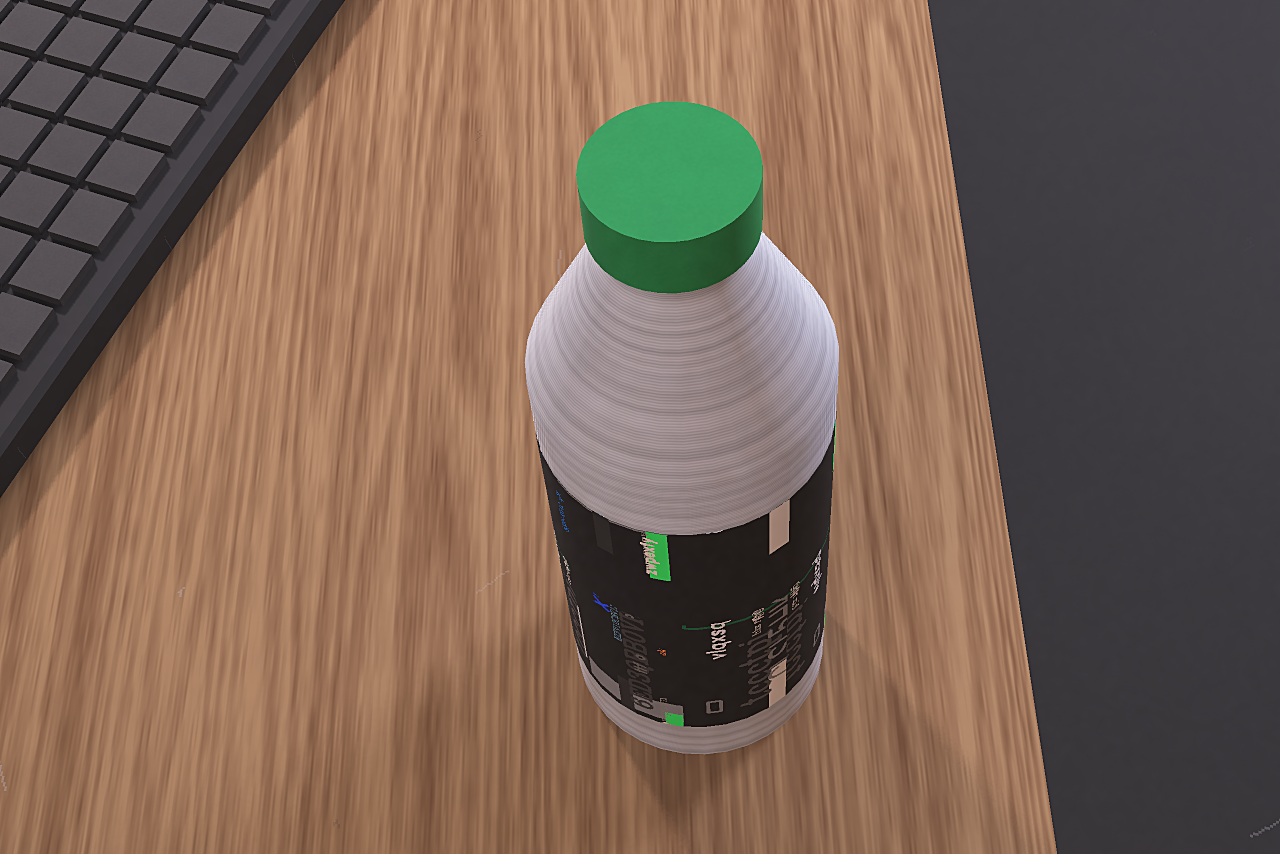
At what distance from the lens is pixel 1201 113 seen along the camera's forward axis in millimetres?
513

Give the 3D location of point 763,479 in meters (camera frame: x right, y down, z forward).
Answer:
(0.022, 0.009, 0.323)

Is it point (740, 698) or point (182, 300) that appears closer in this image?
point (740, 698)

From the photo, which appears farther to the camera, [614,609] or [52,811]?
[52,811]

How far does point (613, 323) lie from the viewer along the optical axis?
30.6 centimetres

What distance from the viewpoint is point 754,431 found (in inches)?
12.44

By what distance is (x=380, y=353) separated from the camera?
483mm

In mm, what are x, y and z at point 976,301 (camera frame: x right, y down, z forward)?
(89, -33, 481)

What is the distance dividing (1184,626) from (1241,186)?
13.8 centimetres

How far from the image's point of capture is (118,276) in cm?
48.5

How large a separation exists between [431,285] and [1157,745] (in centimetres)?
22.2

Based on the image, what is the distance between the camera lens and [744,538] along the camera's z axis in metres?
0.337

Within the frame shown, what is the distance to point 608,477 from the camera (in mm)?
322

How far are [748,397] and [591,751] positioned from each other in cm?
13.4

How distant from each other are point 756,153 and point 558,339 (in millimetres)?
51

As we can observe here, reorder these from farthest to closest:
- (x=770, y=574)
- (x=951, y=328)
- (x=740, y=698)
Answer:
1. (x=951, y=328)
2. (x=740, y=698)
3. (x=770, y=574)

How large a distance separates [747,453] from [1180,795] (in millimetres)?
153

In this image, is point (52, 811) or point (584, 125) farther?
point (584, 125)

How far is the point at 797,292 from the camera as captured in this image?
321 mm

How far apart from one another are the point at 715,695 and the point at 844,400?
4.18 inches

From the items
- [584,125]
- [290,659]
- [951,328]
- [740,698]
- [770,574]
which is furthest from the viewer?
[584,125]

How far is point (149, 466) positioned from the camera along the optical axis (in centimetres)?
46.7

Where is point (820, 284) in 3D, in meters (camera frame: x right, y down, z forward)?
(0.048, -0.038, 0.487)
